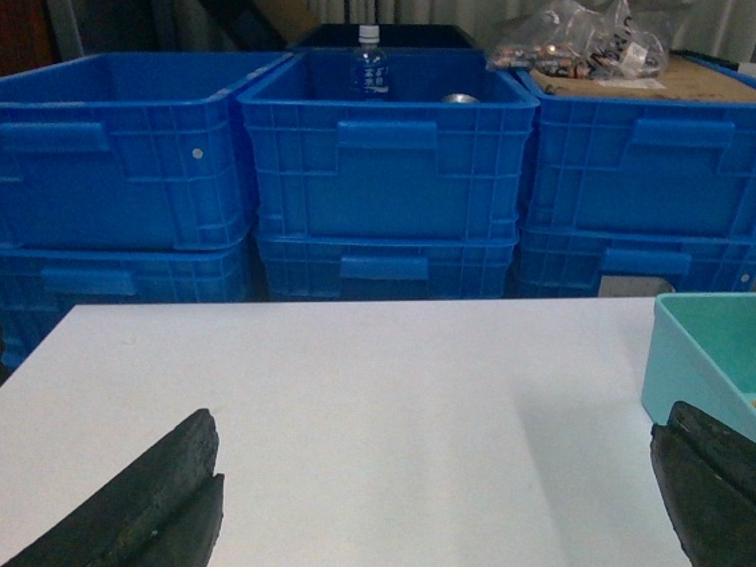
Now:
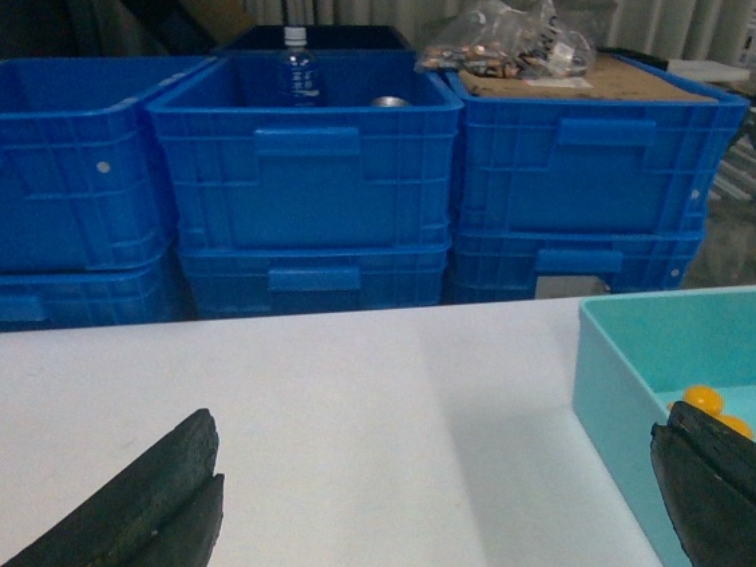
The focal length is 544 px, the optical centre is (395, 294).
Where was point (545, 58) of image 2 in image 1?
[617, 58]
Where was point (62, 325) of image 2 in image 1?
[148, 301]
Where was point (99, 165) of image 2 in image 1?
[194, 151]
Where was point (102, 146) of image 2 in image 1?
[197, 134]
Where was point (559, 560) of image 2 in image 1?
[631, 545]
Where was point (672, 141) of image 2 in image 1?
[750, 143]
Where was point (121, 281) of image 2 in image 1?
[205, 261]
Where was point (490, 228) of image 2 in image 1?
[557, 225]
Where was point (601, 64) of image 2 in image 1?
[674, 66]
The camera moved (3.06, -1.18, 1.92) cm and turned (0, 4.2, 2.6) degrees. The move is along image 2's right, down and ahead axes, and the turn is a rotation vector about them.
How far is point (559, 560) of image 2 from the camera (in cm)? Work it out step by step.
Same point in image 1: (631, 545)
Lens distortion: small
Without the rotation = (631, 545) rotated by (0, -4.2, -2.6) degrees = (596, 528)
Parallax in x = 596 − 559 = 37 px
Pixels from centre = 596 − 395 = 201 px
Depth = (focal length × move right − pixels from centre × move ahead) ÷ parallax = (544 × 3.06 − 201 × 1.92) ÷ 37 = (1664.64 − 385.92) ÷ 37 = 1278.72 ÷ 37 = 34.6 cm
